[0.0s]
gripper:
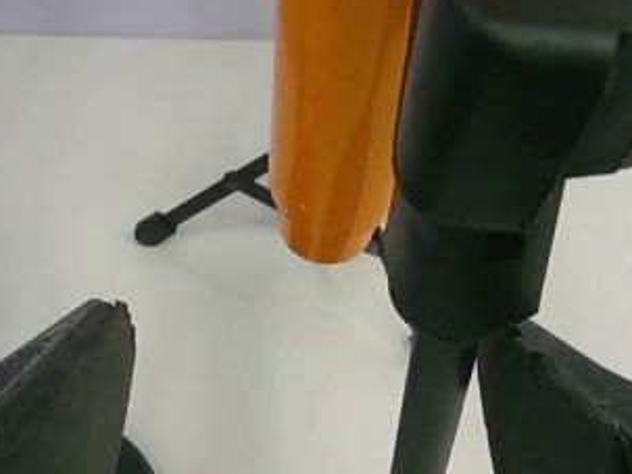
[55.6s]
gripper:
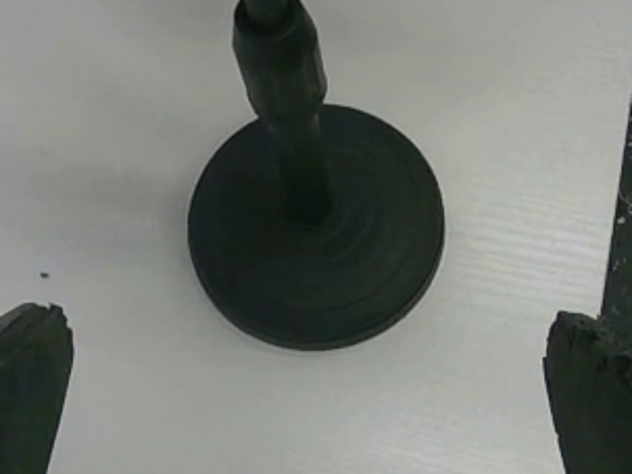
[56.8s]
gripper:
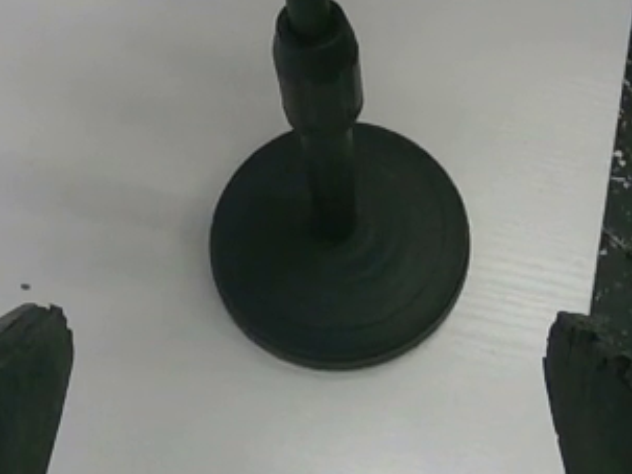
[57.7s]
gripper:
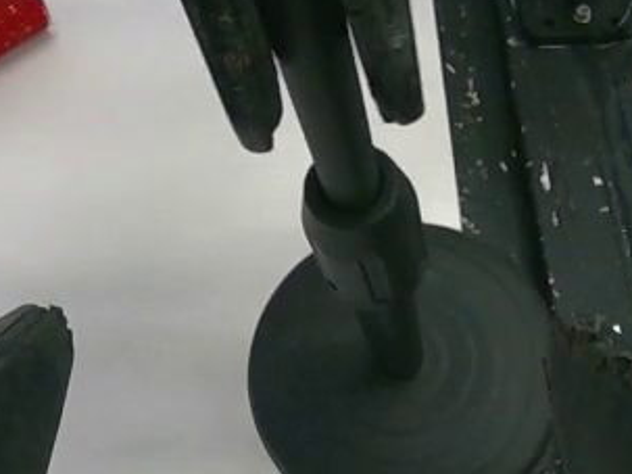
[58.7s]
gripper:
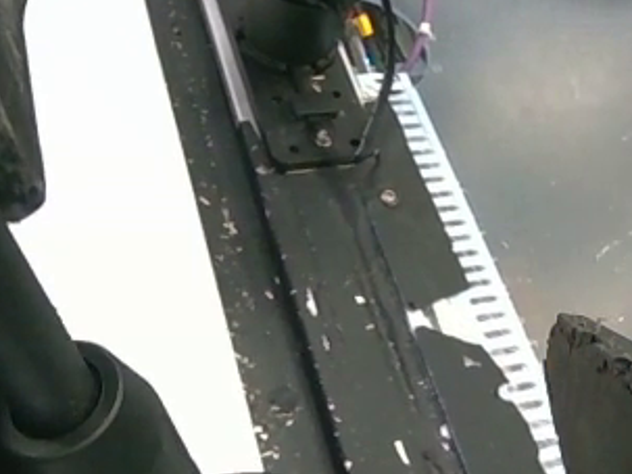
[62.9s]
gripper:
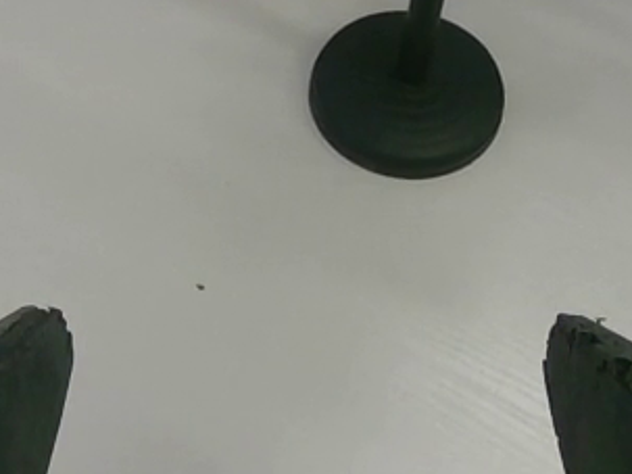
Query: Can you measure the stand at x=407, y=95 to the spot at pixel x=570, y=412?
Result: 326 mm.
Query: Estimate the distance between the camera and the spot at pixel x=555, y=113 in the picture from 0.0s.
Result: 63 mm.
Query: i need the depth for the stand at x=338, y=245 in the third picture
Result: 341 mm.
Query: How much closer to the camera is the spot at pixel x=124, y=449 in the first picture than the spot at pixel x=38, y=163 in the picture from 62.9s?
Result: 74 mm.
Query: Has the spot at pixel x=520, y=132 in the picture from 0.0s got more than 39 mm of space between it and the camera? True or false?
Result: True.
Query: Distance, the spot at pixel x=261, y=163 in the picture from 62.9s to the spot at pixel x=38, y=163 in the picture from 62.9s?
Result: 118 mm.
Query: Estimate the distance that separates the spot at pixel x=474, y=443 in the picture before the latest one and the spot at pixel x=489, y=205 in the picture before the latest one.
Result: 160 mm.
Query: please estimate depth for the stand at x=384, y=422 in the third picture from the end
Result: 274 mm.
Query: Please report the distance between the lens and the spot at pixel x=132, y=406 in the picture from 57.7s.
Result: 387 mm.
